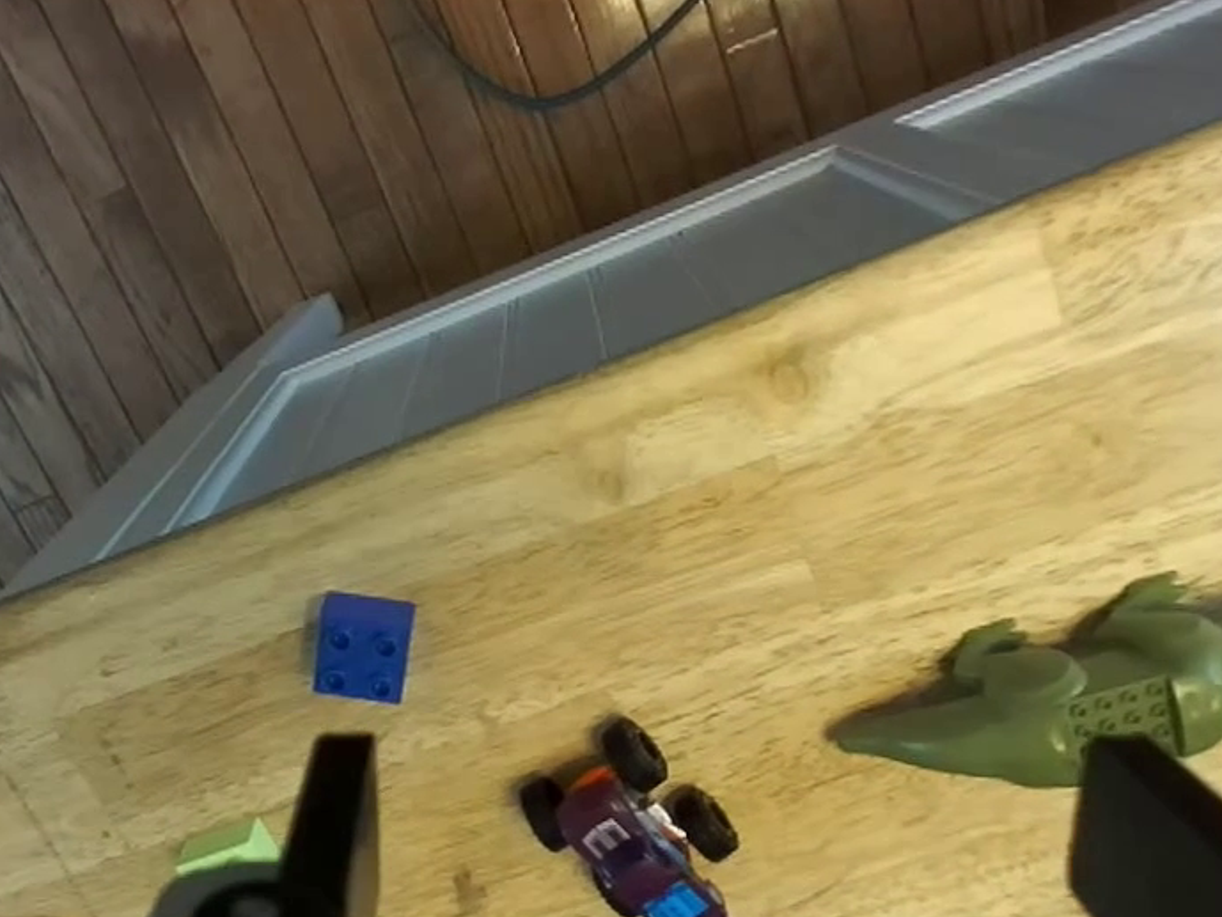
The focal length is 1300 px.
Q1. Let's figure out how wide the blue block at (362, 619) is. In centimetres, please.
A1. I'd put it at 3.1 centimetres.

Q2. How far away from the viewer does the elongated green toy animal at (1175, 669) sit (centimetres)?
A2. The camera is 41.2 centimetres from the elongated green toy animal at (1175, 669).

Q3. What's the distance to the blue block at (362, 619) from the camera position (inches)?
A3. It's 17.3 inches away.

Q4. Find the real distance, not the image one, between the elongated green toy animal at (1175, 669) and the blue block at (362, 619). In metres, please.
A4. About 0.262 metres, straight-line.

